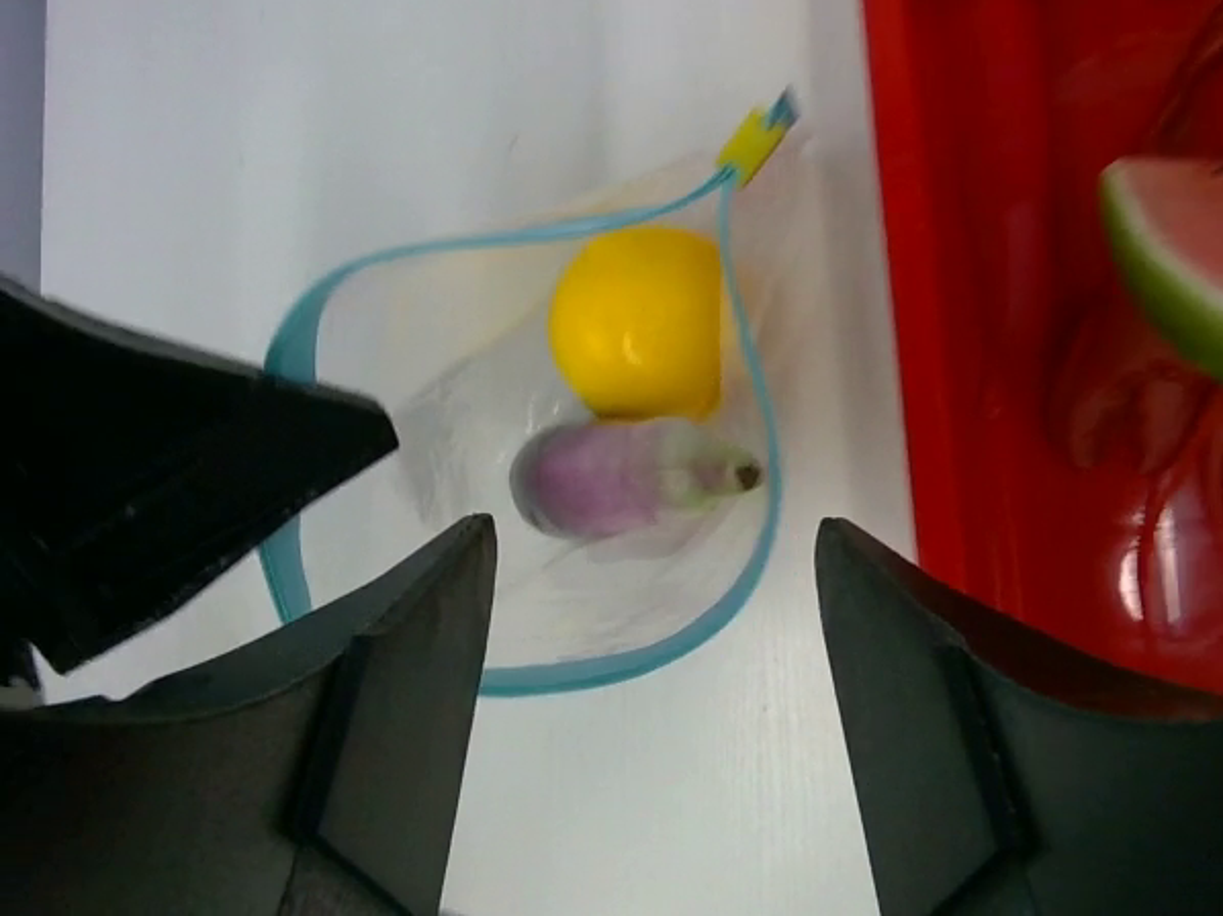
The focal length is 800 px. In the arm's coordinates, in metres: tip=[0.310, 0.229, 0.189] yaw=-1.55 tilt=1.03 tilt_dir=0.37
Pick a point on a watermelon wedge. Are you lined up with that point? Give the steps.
Watermelon wedge: at (1207, 232)
Spot straight below the gripper: (895, 509)
Offset right in the image ~ 0.098 m
Offset up in the image ~ 0.071 m
Image right, in the arm's axes = (cos(yaw), sin(yaw)) = (cos(-1.55), sin(-1.55)) = (0.021, -1.000)
Image up, in the arm's axes = (-sin(yaw), cos(yaw)) = (1.000, 0.021)
Move = offset right * image right + offset up * image up = 0.098 * (0.021, -1.000) + 0.071 * (1.000, 0.021) = (0.073, -0.097) m
Target = tip + move = (0.310, 0.229) + (0.073, -0.097) = (0.383, 0.132) m
Length of the move = sqrt(0.073**2 + (-0.097)**2) = 0.121 m
Lined up (within 0.02 m)? 0.121 >= 0.02, so no
